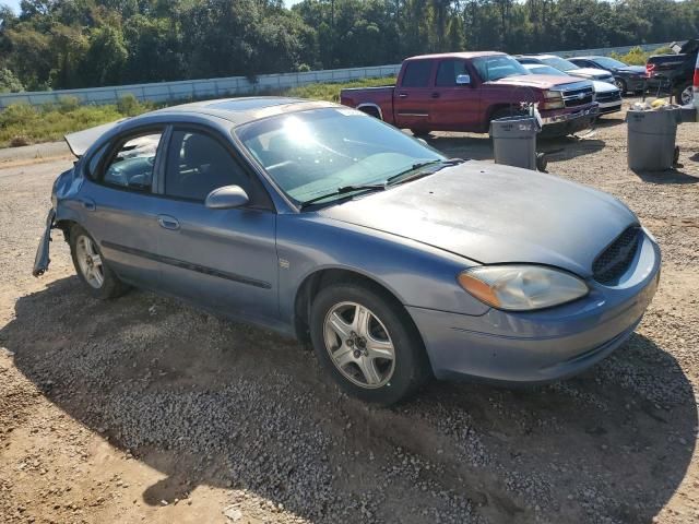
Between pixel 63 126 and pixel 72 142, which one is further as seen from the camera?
pixel 63 126

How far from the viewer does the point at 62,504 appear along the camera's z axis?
2764 mm

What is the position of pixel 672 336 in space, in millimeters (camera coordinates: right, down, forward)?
(1994, 462, 3561)

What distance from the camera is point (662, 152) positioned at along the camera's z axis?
754 cm

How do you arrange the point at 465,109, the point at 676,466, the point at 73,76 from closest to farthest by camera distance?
the point at 676,466
the point at 465,109
the point at 73,76

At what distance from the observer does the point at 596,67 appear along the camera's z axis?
18047mm

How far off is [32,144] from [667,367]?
25504 mm

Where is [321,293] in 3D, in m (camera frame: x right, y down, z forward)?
(-0.15, 0.17, 3.11)

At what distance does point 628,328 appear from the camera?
9.45 ft

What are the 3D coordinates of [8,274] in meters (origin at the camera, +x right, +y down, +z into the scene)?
(-3.63, 0.13, 6.12)

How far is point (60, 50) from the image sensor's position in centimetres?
6306

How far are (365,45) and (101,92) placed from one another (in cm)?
4551

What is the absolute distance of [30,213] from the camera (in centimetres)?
905

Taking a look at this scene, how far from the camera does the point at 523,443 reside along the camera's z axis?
2.78 metres

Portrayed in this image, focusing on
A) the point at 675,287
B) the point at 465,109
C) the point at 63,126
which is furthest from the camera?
the point at 63,126

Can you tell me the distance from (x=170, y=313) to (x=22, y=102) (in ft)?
127

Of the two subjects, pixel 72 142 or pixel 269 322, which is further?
pixel 72 142

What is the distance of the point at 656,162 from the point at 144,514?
24.6 feet

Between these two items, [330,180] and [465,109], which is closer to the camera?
[330,180]

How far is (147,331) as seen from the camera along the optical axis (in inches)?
173

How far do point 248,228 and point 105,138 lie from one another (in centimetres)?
203

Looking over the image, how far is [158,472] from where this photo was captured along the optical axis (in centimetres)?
290

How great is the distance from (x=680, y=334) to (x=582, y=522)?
1.79m
